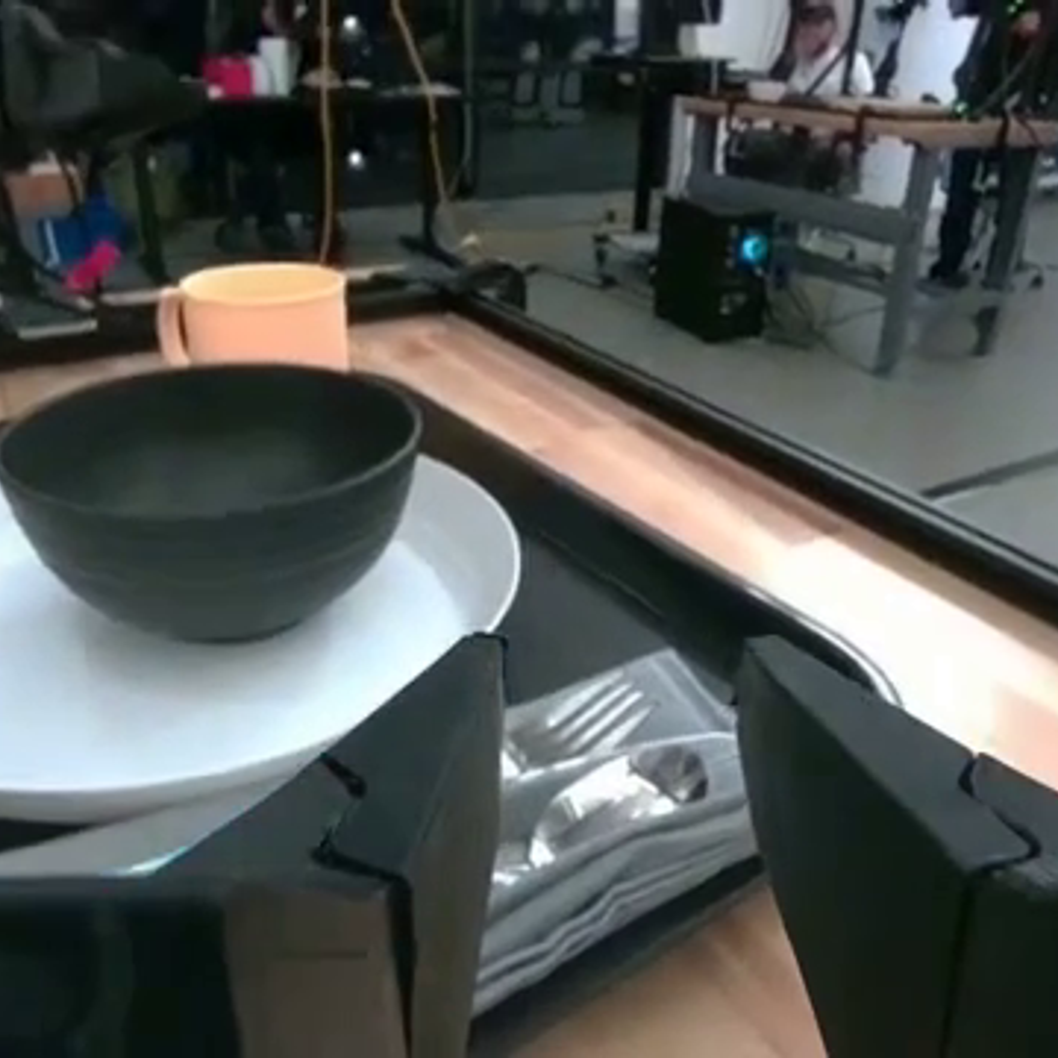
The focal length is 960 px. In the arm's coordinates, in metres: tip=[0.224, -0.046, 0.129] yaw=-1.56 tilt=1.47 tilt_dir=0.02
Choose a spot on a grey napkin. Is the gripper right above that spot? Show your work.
Grey napkin: pixel (630, 859)
Where the gripper would land: below the image
Offset right in the image ~ 0.007 m
Offset up in the image ~ 0.083 m
Image right, in the arm's axes = (cos(yaw), sin(yaw)) = (cos(-1.56), sin(-1.56)) = (0.011, -1.000)
Image up, in the arm's axes = (-sin(yaw), cos(yaw)) = (1.000, 0.011)
Move = offset right * image right + offset up * image up = 0.007 * (0.011, -1.000) + 0.083 * (1.000, 0.011) = (0.083, -0.006) m
Goal = tip + move = (0.224, -0.046) + (0.083, -0.006) = (0.307, -0.052) m
Length of the move = sqrt(0.083**2 + (-0.006)**2) = 0.083 m
Lined up (within 0.02 m)? 0.083 >= 0.02, so no
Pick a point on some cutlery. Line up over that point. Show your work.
Cutlery: pixel (609, 786)
Where the gripper would land: below the image
Offset right in the image ~ 0.004 m
Offset up in the image ~ 0.119 m
Image right, in the arm's axes = (cos(yaw), sin(yaw)) = (cos(-1.56), sin(-1.56)) = (0.011, -1.000)
Image up, in the arm's axes = (-sin(yaw), cos(yaw)) = (1.000, 0.011)
Move = offset right * image right + offset up * image up = 0.004 * (0.011, -1.000) + 0.119 * (1.000, 0.011) = (0.119, -0.003) m
Goal = tip + move = (0.224, -0.046) + (0.119, -0.003) = (0.343, -0.049) m
Length of the move = sqrt(0.119**2 + (-0.003)**2) = 0.119 m
Lined up to begin with (within 0.02 m)? 0.119 >= 0.02, so no
